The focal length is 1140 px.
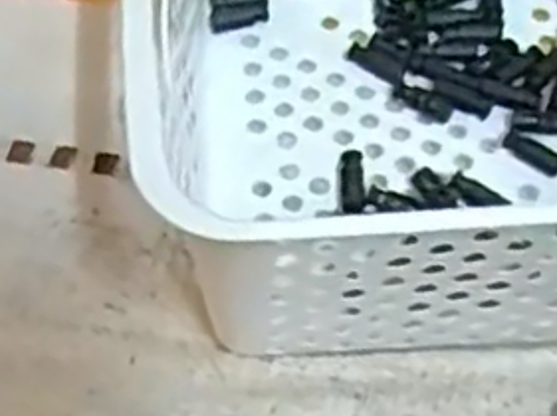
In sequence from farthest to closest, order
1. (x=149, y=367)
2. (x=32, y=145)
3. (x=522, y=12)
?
(x=522, y=12), (x=32, y=145), (x=149, y=367)

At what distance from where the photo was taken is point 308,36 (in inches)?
18.87

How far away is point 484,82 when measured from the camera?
1.522 feet

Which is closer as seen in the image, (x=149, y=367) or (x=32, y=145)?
(x=149, y=367)

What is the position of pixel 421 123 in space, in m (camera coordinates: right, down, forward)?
(0.057, -0.033, 0.456)

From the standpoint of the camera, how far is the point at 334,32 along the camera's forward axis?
1.576 ft

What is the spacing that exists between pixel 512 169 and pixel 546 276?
5.6cm

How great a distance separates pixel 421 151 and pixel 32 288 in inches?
6.24

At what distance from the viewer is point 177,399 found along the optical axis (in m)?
0.394

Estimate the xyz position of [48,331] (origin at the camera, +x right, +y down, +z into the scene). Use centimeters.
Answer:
(-8.3, 4.5, 40.7)

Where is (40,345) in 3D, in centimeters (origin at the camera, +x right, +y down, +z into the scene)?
(-8.5, 4.9, 40.3)

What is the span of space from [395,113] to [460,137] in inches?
1.09

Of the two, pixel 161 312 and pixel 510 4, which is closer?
pixel 161 312

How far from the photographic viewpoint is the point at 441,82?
1.525 feet

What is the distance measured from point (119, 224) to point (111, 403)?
0.073 meters

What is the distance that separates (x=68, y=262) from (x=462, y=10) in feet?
0.647

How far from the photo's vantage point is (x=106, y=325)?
1.344 feet

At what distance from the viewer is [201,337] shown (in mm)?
407

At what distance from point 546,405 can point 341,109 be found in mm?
142

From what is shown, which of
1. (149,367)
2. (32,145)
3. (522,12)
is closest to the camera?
(149,367)

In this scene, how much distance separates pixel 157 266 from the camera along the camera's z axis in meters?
0.423

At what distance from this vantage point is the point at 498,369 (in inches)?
15.58
